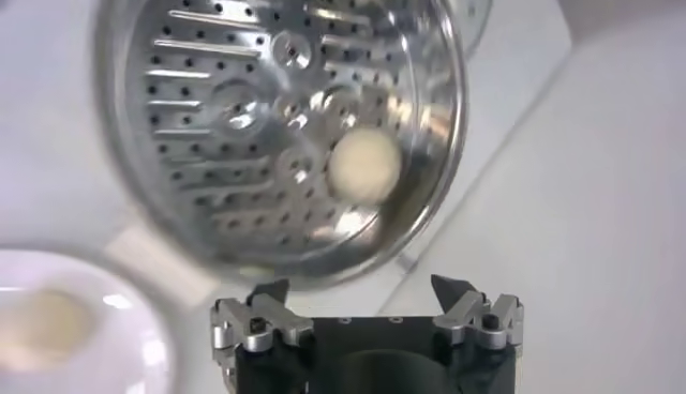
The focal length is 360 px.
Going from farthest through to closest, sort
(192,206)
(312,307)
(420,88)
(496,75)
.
(496,75), (312,307), (420,88), (192,206)

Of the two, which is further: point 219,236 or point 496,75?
point 496,75

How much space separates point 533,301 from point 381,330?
359mm

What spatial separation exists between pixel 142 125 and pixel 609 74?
752mm

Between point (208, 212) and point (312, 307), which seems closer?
point (208, 212)

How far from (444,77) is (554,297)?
292 mm

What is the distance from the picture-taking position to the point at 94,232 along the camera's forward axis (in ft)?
1.304

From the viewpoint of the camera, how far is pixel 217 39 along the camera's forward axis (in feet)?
0.956

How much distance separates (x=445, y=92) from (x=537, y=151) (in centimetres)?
37.9

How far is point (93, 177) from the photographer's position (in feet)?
1.281

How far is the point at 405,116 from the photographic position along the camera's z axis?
0.359 m

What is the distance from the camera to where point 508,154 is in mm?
641

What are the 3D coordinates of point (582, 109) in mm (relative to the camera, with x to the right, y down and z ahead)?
(416, -161, 622)

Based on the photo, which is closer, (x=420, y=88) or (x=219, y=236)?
(x=219, y=236)

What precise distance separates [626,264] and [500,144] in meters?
0.294

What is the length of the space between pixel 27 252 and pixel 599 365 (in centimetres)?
58.2

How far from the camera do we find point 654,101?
529mm

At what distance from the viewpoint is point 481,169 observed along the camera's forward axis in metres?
0.619

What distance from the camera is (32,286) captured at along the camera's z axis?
37.4 centimetres

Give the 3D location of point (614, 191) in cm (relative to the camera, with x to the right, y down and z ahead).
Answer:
(35.7, -1.3, 46.9)

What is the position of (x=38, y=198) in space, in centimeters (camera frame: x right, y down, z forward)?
(-32.6, -0.3, 37.2)

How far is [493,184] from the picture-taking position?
0.631 metres

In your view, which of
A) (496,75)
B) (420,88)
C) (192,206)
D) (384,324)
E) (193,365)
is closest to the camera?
(384,324)
